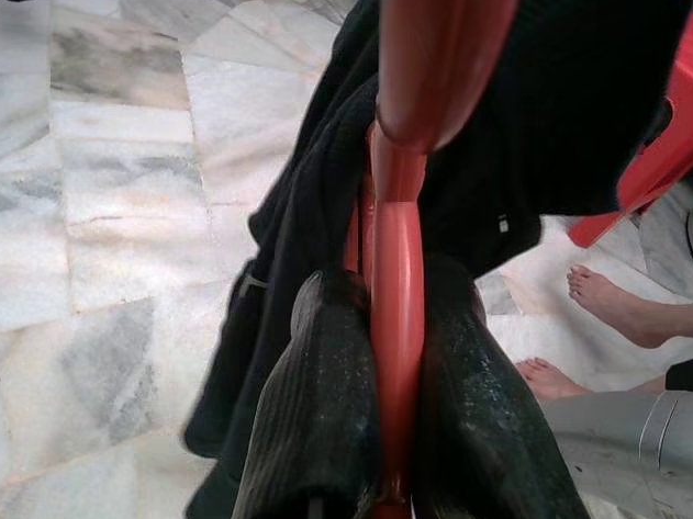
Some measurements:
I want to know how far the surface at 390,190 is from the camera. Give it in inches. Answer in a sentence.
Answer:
From the lens, the surface at 390,190 is about 2.9 in away.
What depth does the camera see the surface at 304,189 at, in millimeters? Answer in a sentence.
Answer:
The surface at 304,189 sits 121 mm from the camera.
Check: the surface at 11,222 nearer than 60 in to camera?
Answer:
Yes
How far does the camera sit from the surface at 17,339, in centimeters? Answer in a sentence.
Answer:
Relative to the camera, the surface at 17,339 sits at a depth of 74.2 cm.
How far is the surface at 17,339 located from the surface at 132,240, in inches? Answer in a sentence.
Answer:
Going straight from the surface at 17,339 to the surface at 132,240 covers 10.0 in.
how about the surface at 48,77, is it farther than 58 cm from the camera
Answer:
Yes
